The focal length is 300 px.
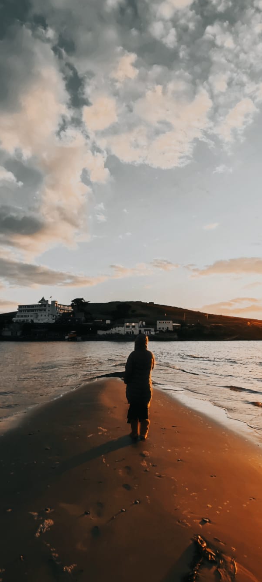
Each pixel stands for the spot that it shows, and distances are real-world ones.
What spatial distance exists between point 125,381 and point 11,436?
3.79 m

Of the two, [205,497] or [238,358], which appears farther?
[238,358]

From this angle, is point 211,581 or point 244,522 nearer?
point 211,581

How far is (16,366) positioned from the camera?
106ft

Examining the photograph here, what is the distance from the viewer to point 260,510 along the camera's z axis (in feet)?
15.9

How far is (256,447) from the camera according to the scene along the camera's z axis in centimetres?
827

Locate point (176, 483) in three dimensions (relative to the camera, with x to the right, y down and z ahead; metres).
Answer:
(0.88, 3.88, 5.59)

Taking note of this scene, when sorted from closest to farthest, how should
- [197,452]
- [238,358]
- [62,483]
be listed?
[62,483]
[197,452]
[238,358]

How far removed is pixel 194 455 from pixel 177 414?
433 cm

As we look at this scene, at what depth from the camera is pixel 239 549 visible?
3766 mm

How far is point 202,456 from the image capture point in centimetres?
717

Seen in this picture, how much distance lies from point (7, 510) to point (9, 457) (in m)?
2.56

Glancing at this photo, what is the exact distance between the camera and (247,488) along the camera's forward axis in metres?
5.61

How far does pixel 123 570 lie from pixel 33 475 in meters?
3.20

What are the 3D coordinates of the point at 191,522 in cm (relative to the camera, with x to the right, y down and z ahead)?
(92, 360, 429)

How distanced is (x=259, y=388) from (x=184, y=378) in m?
5.82

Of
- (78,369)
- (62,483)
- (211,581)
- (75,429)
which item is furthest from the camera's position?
(78,369)

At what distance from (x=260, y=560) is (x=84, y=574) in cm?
224

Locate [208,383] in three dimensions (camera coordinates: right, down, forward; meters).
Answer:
(5.45, 6.92, 20.55)

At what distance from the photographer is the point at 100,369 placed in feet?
93.7

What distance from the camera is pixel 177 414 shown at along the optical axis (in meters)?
11.5

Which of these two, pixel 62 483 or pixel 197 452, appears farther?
pixel 197 452

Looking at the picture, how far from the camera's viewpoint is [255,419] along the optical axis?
11442mm
